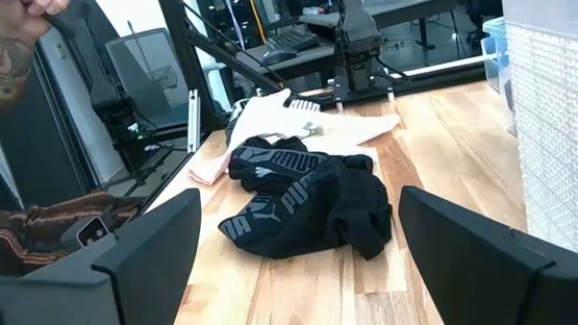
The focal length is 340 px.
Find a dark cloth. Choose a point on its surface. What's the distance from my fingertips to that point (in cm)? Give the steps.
Where the fingertips would meet: pixel (304, 201), depth ≈ 10.9 cm
Dark cloth: pixel (320, 208), depth ≈ 34.5 cm
Ahead = object depth - fingertip depth = 34.5 - 10.9 = 23.6 cm
Right of the fingertips ≈ 3.9 cm
Down from the fingertips ≈ 4.8 cm
Total distance = sqrt(ahead^2 + right^2 + down^2) = sqrt(23.6^2 + 3.9^2 + 4.8^2) = 24.4 cm
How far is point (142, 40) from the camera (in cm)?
266.4
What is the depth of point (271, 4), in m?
3.110
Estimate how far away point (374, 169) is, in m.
0.465
